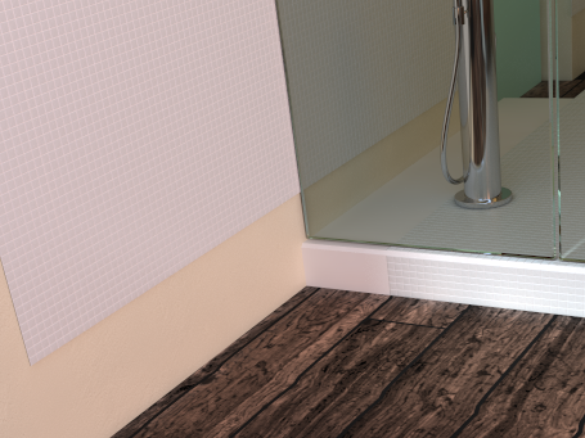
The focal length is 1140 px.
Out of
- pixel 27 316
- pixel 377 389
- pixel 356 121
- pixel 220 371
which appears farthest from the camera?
pixel 356 121

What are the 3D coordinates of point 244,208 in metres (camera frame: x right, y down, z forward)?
(-0.12, -0.02, 2.77)

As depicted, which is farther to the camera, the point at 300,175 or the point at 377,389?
the point at 300,175

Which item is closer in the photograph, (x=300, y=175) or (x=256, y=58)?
(x=256, y=58)

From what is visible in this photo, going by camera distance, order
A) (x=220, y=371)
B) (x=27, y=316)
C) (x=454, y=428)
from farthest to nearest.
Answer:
(x=220, y=371), (x=454, y=428), (x=27, y=316)

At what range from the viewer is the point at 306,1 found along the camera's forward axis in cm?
278

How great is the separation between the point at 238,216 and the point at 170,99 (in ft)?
1.29

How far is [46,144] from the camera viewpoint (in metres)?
2.15

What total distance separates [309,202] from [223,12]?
0.59 metres

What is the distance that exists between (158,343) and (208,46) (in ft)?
2.21

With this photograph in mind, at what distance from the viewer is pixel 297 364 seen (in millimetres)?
2640

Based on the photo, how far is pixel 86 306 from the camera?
2.29 meters

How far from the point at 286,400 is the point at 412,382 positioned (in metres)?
0.28

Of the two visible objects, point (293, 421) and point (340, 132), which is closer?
point (293, 421)

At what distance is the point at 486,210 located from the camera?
276cm

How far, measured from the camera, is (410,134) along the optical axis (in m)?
2.77

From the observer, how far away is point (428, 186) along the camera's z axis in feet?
9.21

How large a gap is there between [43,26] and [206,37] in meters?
0.53

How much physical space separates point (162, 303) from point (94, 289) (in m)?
0.25

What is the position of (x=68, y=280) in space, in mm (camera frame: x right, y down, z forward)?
(-443, 121, 2234)

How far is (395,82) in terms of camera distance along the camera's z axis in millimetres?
2743

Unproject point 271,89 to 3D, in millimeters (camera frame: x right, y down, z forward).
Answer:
(-53, -315, 2839)

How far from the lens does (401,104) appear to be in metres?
2.76
